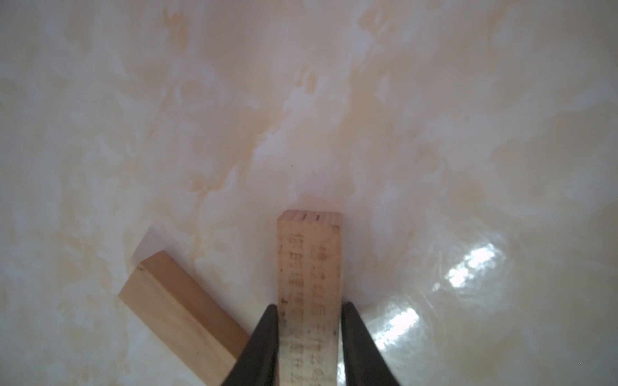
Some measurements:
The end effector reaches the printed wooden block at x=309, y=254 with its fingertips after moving 1 mm to the right, 34 mm up and 1 mm back.
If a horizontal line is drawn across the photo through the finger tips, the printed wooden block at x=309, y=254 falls above it.
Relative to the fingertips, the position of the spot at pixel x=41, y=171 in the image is higher.
